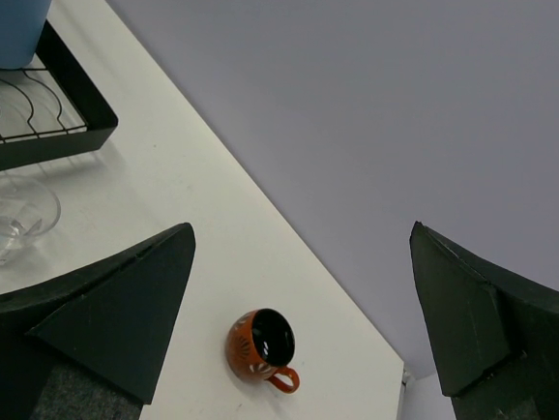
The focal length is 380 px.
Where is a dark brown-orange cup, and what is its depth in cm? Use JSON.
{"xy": [271, 351], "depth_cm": 49.7}
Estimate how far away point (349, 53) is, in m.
0.589
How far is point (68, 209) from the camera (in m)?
0.430
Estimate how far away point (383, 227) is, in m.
0.675
